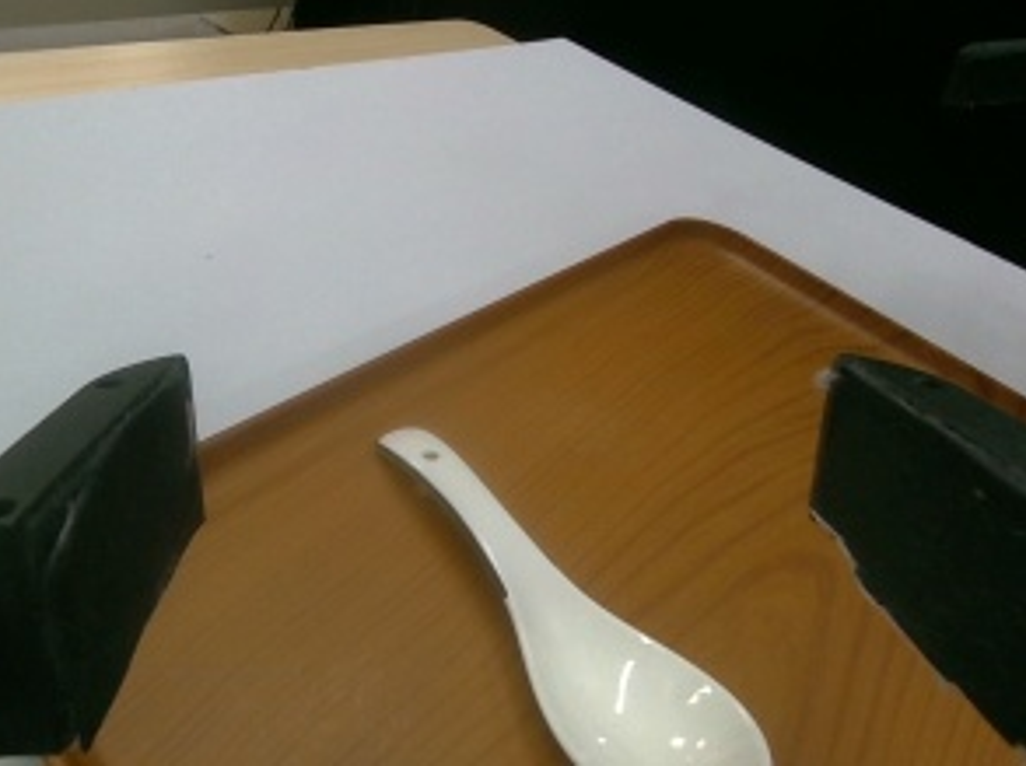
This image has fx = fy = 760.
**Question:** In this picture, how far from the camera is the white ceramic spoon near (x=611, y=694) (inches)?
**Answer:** 7.1

